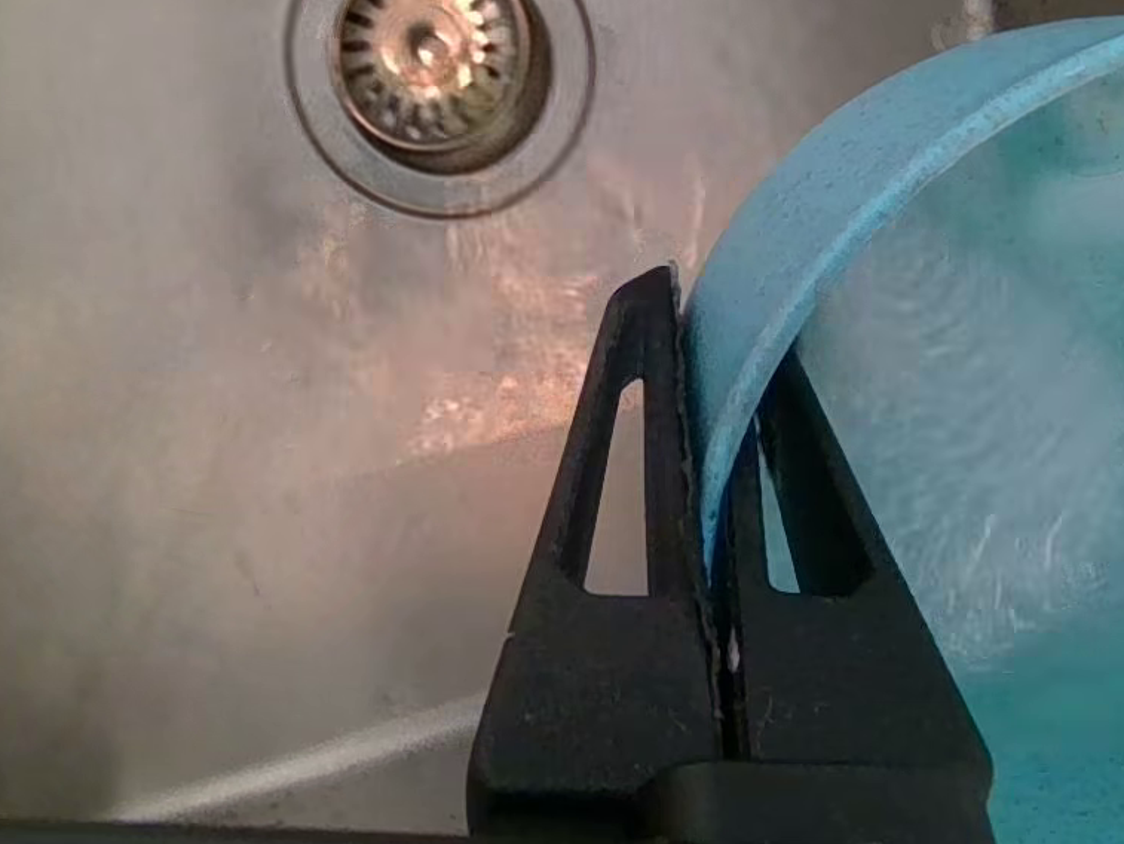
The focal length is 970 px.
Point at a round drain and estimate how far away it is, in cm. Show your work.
Position in the image: (438, 55)
Endpoints: (287, 60), (590, 60)
Span in pixels = 590 − 287 = 303 px
Actual span ≈ 11.4 cm
Depth = focal length × actual span ÷ span in pixels = 970 × 11.4 ÷ 303 = 36.5 cm
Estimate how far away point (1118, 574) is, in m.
0.179
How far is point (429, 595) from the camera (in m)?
0.396
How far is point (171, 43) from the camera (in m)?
0.333
